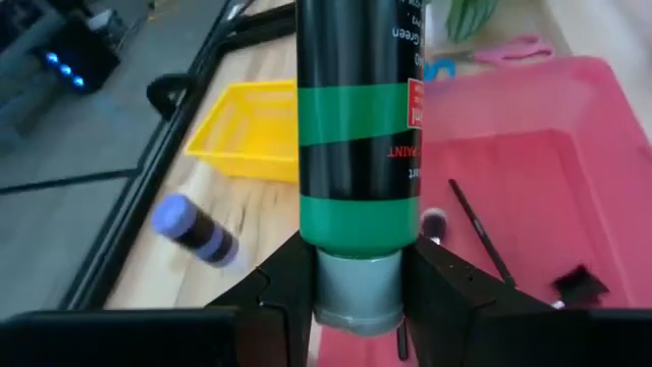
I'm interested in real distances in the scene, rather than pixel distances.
est. distance the spot at (277, 206) to the spot at (485, 115): 218 mm
the spot at (277, 206)-the spot at (215, 93) closer to camera: the spot at (277, 206)
the spot at (385, 179) camera distance: 81 mm
real distance the spot at (215, 93) to the spot at (256, 205): 264 mm
